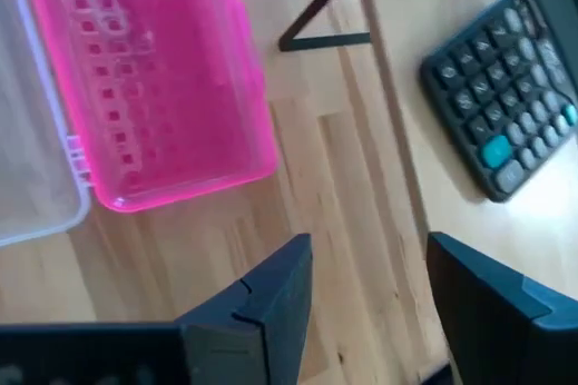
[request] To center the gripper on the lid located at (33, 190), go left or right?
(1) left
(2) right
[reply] 1
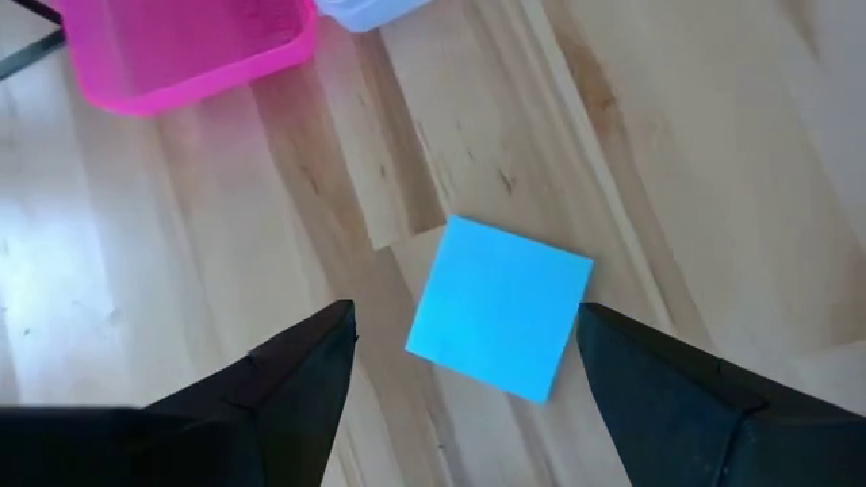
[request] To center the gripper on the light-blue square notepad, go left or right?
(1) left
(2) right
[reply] 2
